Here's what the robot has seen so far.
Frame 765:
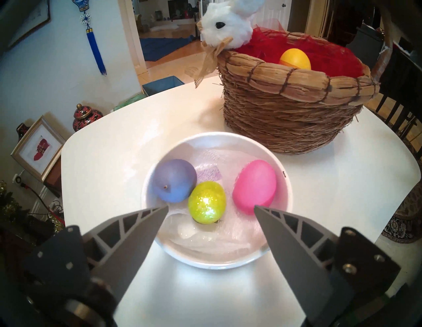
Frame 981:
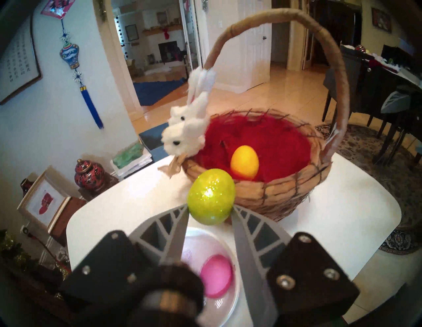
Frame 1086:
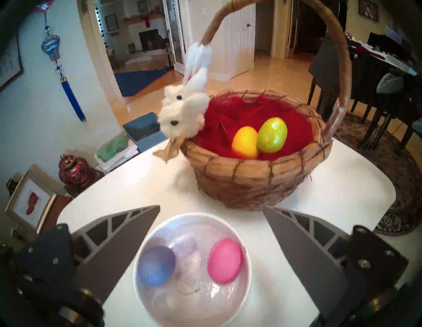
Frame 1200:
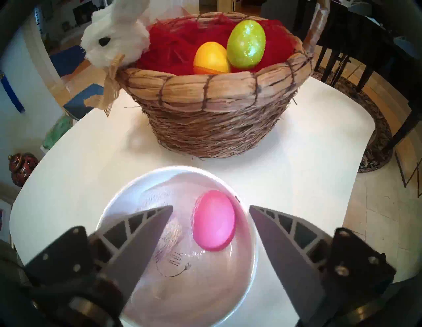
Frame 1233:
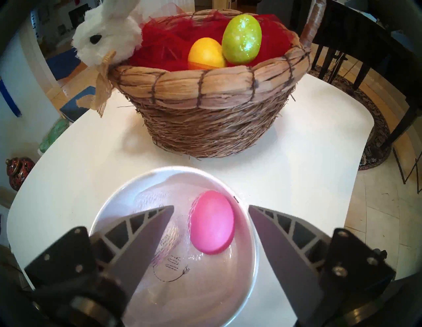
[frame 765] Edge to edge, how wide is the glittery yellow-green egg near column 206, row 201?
It measures about 3 centimetres.

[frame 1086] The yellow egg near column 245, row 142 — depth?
I'd say 21 centimetres.

